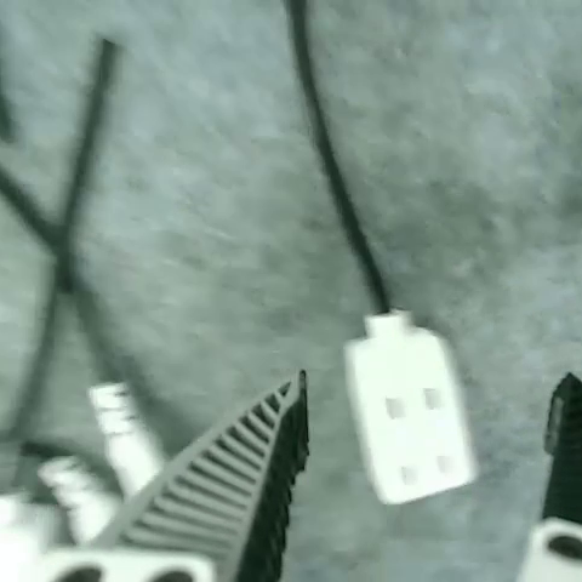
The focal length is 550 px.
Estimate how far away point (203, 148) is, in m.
0.157
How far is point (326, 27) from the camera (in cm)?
15.8
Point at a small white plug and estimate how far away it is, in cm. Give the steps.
Location: (133, 451)
Edges: (106, 444), (144, 426)
Apparent size = √((144 − 106)² + (444 − 426)²) = 42 px
Actual size ≈ 1.2 cm
Distance from the camera = focal length × actual size ÷ apparent size = 550 × 1.2 ÷ 42 = 15.7 cm
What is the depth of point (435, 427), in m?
0.174
